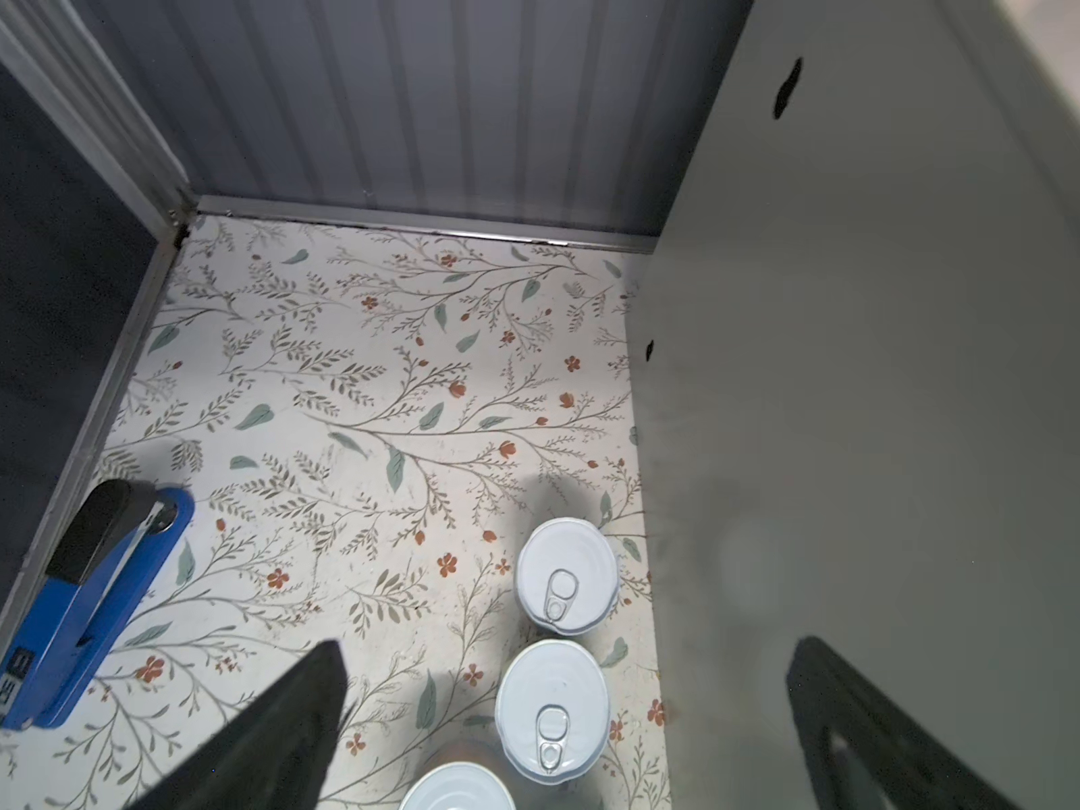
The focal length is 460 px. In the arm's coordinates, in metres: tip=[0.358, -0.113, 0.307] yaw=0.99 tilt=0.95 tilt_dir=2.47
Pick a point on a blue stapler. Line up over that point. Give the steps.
Blue stapler: pixel (86, 603)
Going straight down, the gripper lands at: (520, 660)
Error right in the image ≈ -0.287 m
Error up in the image ≈ 0.035 m
Image right, in the arm's axes = (cos(yaw), sin(yaw)) = (cos(0.99), sin(0.99)) = (0.549, 0.836)
Image up, in the arm's axes = (-sin(yaw), cos(yaw)) = (-0.836, 0.549)
Move = error right * image right + error up * image up = -0.287 * (0.549, 0.836) + 0.035 * (-0.836, 0.549) = (-0.187, -0.221) m
Target = tip + move = (0.358, -0.113) + (-0.187, -0.221) = (0.171, -0.334) m
Length of the move = sqrt((-0.187)^2 + (-0.221)^2) = 0.289 m
Lined up already (within 0.02 m)? 0.289 >= 0.02, so no
